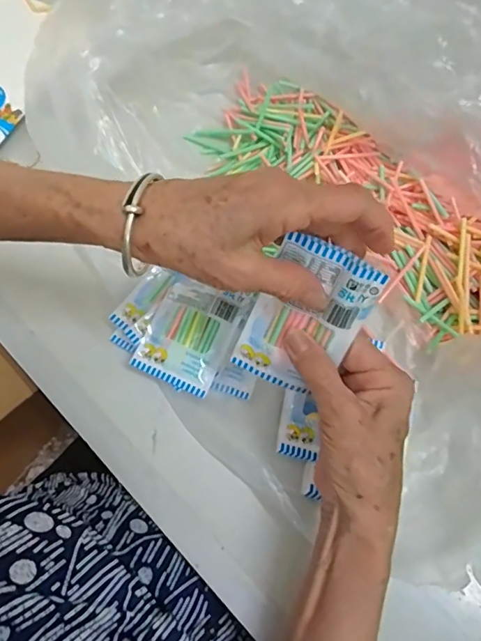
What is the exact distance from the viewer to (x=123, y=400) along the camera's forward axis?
1.273 feet

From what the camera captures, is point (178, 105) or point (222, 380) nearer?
point (222, 380)

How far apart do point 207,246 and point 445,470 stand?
271mm

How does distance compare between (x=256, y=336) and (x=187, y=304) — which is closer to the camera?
(x=256, y=336)

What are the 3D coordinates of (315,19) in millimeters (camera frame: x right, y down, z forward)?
(70, -280, 438)

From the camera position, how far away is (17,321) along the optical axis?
41.4 cm

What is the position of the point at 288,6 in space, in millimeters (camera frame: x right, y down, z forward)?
(44, -286, 428)

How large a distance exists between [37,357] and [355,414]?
278 mm

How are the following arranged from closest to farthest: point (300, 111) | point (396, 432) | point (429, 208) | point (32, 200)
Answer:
point (32, 200) → point (396, 432) → point (429, 208) → point (300, 111)

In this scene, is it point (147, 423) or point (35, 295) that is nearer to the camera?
point (147, 423)

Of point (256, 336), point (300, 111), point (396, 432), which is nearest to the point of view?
point (396, 432)

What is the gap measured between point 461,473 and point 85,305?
33.8cm

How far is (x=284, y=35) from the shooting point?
451mm

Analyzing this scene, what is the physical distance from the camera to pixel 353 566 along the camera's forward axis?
0.264 m

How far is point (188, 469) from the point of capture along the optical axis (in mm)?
371

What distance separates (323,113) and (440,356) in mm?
257

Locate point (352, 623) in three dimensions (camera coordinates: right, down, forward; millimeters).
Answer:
(63, 169, 262)

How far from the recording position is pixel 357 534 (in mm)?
268

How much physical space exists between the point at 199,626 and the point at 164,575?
0.043 m

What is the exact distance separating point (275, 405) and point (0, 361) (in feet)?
1.107

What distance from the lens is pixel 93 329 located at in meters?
0.410

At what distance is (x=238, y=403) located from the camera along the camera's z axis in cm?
38.0

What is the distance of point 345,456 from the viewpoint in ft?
0.866
